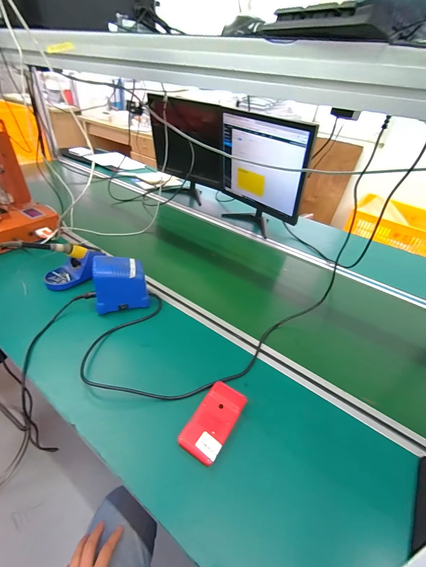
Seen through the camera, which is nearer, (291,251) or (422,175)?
(291,251)

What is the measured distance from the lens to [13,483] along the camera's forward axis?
90.3 centimetres

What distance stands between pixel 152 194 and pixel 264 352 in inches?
36.92

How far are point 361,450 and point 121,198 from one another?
44.13 inches

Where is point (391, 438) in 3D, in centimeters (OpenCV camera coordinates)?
(30.0, 26.0, 43.1)

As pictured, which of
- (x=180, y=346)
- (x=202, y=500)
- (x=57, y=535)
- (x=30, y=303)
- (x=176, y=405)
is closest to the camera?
(x=202, y=500)

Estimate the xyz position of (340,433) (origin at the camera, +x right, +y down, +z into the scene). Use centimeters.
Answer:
(21.4, 25.3, 43.3)

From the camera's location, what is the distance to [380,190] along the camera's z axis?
6.158 ft

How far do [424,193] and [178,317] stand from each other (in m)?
2.051

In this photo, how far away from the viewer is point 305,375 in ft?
1.649

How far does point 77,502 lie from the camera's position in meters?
0.896

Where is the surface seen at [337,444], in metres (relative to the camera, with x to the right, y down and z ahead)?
(0.204, 0.265, 0.422)

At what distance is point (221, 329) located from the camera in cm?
58.7

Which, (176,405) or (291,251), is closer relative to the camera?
(176,405)

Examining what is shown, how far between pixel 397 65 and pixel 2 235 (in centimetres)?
90.5

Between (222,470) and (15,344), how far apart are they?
0.484m

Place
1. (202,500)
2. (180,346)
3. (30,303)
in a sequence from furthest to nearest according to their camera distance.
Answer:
(30,303) → (180,346) → (202,500)

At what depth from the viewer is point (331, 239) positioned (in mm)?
891

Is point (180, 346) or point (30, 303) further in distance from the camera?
point (30, 303)

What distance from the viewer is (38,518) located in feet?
2.863

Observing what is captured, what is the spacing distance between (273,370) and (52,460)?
0.971 m

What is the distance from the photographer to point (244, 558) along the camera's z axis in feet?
1.037

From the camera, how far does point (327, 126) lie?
6.496 ft
